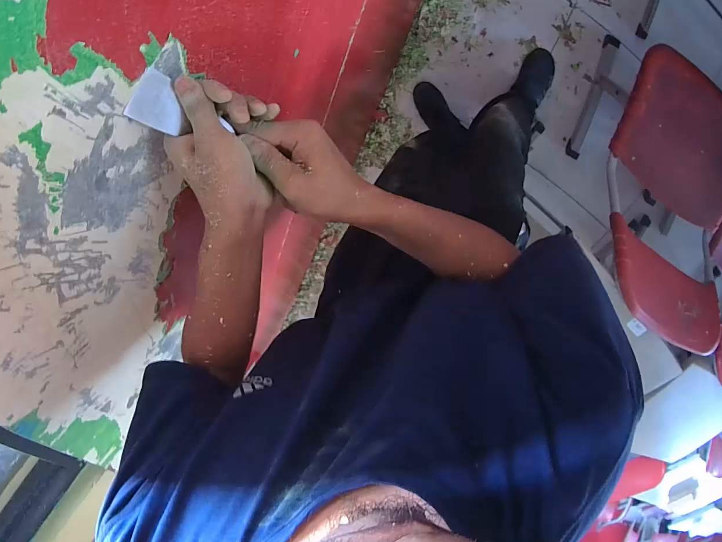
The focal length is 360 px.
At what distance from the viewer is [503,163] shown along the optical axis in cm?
64.8

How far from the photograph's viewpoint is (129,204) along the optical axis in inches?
10.00

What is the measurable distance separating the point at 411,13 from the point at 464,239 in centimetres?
106.7

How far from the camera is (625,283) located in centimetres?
56.2

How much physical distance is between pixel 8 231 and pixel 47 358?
14.6 cm

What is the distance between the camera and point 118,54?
0.153m

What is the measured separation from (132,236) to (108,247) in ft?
0.109

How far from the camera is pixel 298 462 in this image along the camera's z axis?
21.4 cm

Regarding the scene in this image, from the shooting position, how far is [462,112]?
1.164 m

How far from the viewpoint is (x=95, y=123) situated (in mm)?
168

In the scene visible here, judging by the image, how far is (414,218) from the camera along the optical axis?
325mm

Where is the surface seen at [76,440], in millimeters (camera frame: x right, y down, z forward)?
(-363, 237, 323)

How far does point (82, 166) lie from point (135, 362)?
0.341 meters

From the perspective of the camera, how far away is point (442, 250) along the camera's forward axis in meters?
0.347

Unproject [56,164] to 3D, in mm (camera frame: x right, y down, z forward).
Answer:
(-183, -66, 153)

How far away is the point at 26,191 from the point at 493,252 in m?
0.401

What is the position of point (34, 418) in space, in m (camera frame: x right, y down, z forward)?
(-0.311, 0.155, 0.217)

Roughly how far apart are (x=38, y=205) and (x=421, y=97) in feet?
4.095
